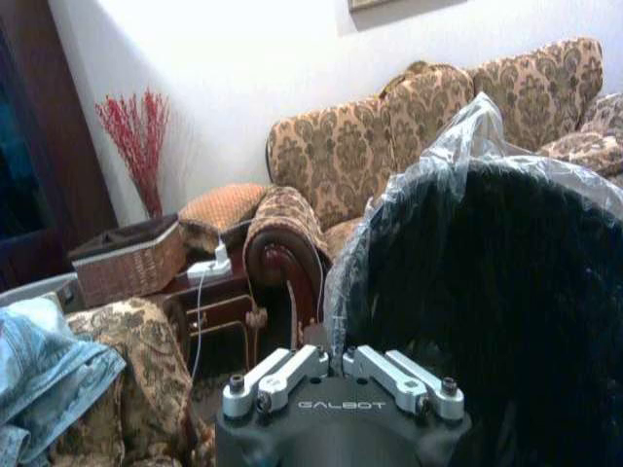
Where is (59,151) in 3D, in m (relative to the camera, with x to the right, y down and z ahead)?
(-1.451, -0.363, 1.780)

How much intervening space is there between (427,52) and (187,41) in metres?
1.566

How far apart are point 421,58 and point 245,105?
1201mm

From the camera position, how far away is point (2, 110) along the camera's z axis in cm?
163.9

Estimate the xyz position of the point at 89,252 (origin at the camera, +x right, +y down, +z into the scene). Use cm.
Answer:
(-103.9, 5.5, 144.0)

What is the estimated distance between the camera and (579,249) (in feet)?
0.719

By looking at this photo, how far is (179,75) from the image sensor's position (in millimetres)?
2023

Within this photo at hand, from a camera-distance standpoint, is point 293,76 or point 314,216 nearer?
point 314,216

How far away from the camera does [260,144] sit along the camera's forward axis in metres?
2.146

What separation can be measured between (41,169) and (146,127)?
22.17 inches

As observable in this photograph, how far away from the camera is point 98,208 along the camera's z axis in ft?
6.643

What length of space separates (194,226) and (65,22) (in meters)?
1.285

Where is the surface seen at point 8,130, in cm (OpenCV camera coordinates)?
(-162.4, -41.9, 166.4)

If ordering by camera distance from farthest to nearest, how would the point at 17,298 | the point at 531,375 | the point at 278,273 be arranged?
the point at 17,298
the point at 278,273
the point at 531,375

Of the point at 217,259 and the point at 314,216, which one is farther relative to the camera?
the point at 314,216

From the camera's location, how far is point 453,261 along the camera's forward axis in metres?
0.262

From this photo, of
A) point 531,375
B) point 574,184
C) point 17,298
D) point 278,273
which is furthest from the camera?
point 17,298

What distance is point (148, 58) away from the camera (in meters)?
1.991

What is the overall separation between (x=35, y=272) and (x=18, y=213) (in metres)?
0.264

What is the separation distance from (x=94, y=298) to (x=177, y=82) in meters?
1.125

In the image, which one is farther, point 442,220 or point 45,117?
point 45,117

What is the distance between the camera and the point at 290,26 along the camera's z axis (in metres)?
2.014

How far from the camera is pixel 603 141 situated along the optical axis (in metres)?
1.534
